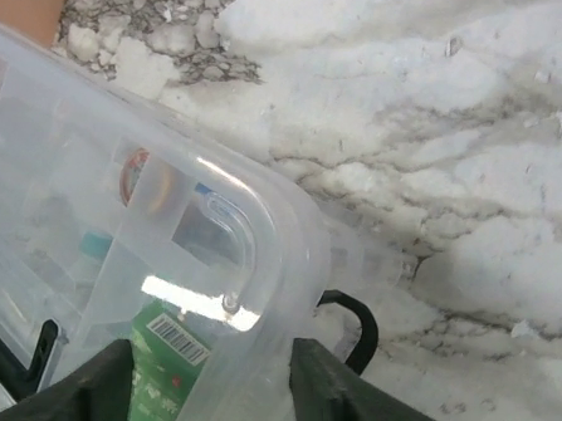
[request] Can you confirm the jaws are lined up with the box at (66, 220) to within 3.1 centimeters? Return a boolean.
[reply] False
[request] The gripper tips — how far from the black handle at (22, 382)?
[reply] The Euclidean distance from the gripper fingertips to the black handle at (22, 382) is 8.6 centimeters.
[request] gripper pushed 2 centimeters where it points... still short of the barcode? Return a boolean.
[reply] False
